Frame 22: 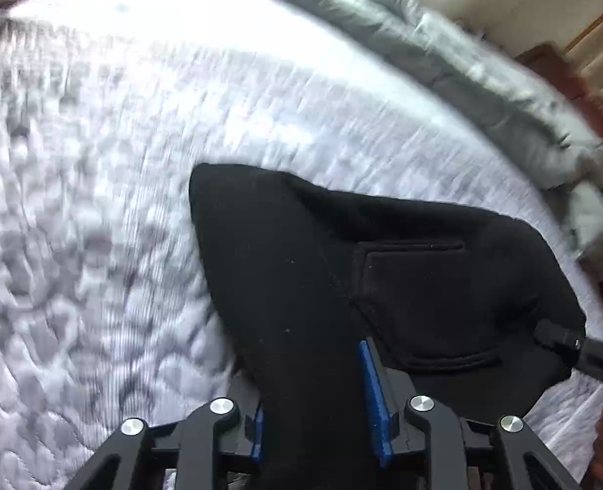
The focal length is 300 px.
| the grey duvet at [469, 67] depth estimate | 26.2 inches. |
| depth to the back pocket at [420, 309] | 6.6 inches. |
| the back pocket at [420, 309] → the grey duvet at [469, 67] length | 33.5 inches. |
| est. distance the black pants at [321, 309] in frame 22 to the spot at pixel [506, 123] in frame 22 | 33.7 inches. |
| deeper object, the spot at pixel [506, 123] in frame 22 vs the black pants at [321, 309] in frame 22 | The spot at pixel [506, 123] in frame 22. |
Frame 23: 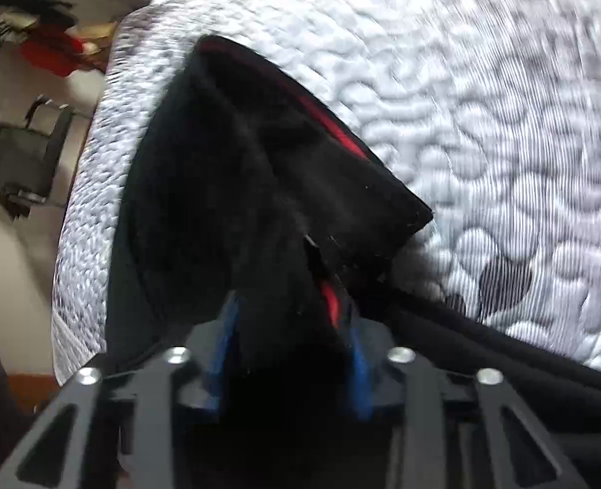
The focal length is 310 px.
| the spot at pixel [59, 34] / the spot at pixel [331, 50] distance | 78.1 inches. |
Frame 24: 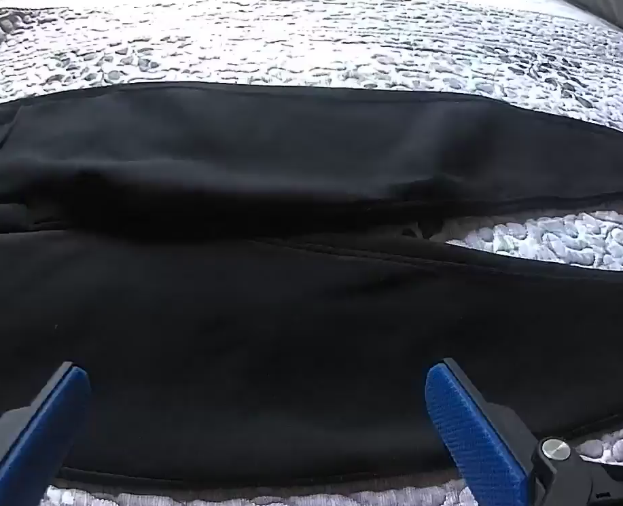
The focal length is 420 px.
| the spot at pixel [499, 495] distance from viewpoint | 3.0 inches. |
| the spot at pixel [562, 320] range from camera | 11.5 inches. |
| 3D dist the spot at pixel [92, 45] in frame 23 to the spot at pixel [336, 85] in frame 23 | 84.4 inches. |
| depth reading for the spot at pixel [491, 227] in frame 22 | 8.7 inches. |
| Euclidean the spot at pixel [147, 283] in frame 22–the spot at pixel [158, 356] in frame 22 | 1.7 inches. |
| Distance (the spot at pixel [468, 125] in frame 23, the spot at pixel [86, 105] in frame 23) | 87.5 inches. |
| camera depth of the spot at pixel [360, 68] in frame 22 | 23.6 inches. |
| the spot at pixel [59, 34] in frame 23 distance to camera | 40.8 inches. |
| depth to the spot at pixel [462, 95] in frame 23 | 5.2 inches. |
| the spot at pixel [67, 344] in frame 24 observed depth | 9.0 inches. |
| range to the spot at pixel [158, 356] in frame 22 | 5.7 inches. |
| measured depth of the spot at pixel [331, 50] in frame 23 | 7.4 inches. |
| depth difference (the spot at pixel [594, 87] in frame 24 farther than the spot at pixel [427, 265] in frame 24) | 7.4 inches. |
